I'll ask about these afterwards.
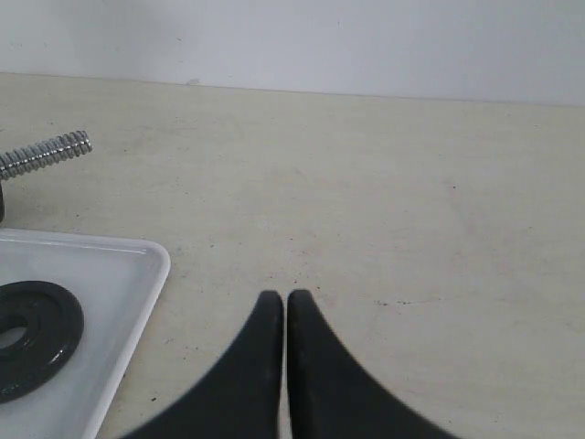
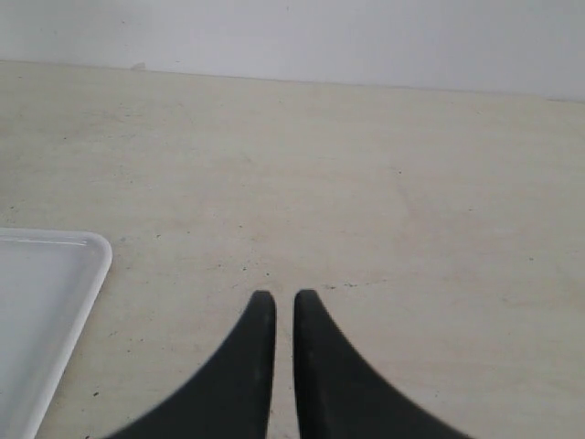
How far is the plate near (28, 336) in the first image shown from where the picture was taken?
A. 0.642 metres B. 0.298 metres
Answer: B.
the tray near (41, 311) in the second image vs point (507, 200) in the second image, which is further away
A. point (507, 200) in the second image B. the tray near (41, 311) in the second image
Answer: A.
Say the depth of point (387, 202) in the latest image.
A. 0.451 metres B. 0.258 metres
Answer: A.
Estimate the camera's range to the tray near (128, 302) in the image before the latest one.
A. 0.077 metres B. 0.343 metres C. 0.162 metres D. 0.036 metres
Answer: B.
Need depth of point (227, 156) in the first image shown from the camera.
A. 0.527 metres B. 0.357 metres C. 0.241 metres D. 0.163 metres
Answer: A.
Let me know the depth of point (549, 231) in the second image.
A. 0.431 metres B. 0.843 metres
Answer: A.
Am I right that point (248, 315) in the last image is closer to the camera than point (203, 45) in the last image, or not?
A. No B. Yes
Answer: B.
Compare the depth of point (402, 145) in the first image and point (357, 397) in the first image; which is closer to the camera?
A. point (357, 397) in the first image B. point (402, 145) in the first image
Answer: A.
